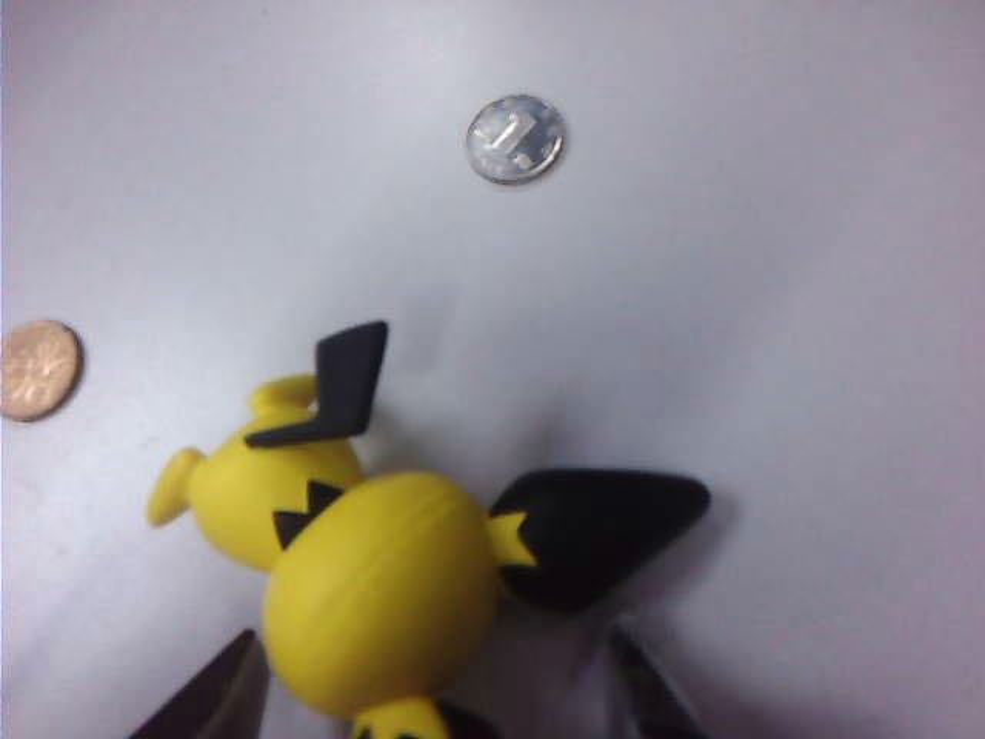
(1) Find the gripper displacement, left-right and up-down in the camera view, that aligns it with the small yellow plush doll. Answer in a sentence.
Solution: Move 0.7 centimeters to the left and 1.7 centimeters up.
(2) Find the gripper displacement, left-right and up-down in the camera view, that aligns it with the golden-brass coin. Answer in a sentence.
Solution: Move 8.4 centimeters to the left and 0.9 centimeters up.
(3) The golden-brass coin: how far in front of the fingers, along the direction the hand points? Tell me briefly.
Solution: Close to 5.3 centimeters.
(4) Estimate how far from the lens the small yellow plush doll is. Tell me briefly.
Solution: Roughly 8.3 centimeters.
